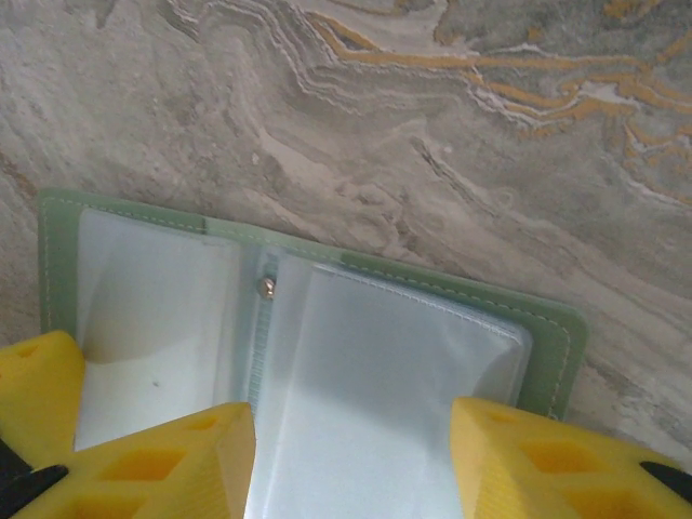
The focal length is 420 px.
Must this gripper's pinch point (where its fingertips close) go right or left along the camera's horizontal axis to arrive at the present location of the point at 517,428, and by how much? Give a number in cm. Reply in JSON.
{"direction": "right", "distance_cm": 2.9}

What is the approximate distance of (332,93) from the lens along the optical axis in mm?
107

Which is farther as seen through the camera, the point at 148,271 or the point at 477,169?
the point at 148,271

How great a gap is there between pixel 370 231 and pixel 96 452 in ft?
0.24

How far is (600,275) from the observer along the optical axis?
3.48 inches

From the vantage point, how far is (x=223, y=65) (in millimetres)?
118

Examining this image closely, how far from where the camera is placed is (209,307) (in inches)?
5.07

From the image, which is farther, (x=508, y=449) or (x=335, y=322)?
(x=335, y=322)

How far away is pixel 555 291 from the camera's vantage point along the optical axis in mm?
92

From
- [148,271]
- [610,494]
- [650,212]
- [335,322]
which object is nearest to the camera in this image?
[610,494]

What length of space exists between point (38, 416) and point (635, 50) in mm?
162

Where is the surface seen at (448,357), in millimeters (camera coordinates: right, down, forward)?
(24, 24, 103)

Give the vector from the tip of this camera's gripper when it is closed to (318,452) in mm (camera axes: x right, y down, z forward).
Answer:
(-9, 20, 28)

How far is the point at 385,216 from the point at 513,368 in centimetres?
4.7

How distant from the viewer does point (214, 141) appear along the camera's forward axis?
0.403ft

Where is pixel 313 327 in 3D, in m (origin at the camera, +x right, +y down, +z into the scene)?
(-0.010, 0.019, 0.117)

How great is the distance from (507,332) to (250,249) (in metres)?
0.07

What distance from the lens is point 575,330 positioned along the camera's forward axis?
0.09 meters

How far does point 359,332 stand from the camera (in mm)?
111

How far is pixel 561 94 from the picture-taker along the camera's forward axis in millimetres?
87

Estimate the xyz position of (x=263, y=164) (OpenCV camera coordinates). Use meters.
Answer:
(-0.023, -0.026, 0.117)

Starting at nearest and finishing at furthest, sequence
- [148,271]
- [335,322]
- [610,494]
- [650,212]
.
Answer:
[610,494]
[650,212]
[335,322]
[148,271]

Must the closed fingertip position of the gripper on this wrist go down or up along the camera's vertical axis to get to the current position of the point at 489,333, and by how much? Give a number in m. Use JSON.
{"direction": "up", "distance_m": 0.018}

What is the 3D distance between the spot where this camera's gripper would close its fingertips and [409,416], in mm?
22

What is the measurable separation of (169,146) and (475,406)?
0.11 m

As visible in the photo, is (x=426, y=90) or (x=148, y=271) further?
(x=148, y=271)
